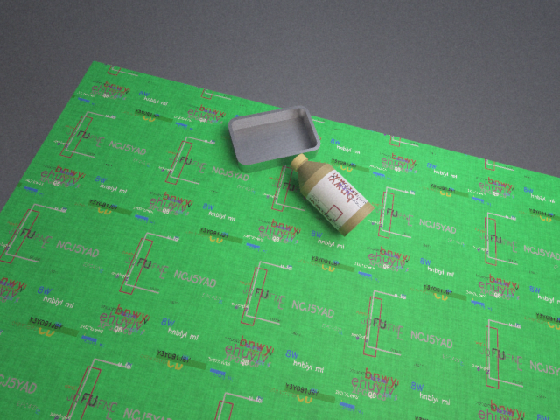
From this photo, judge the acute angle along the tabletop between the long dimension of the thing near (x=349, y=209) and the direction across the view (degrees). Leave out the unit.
47
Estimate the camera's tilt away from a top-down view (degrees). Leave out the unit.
21
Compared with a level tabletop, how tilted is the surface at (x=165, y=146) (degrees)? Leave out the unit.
0
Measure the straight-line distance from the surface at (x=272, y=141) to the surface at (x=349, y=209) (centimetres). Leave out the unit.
20.1
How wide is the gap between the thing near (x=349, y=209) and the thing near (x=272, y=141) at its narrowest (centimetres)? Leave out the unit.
0.6
